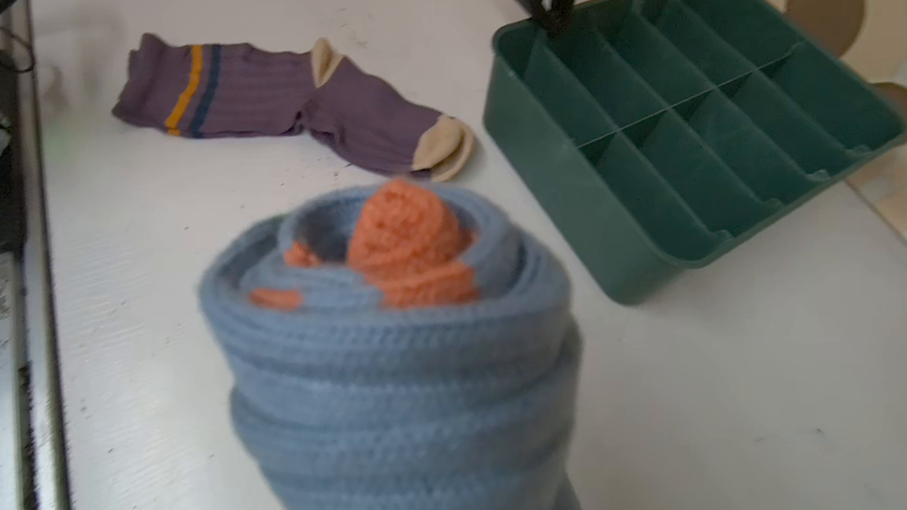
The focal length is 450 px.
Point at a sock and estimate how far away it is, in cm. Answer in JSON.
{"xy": [206, 90], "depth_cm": 41.1}
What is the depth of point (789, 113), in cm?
39.0
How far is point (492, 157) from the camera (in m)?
0.427
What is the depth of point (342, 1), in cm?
50.5
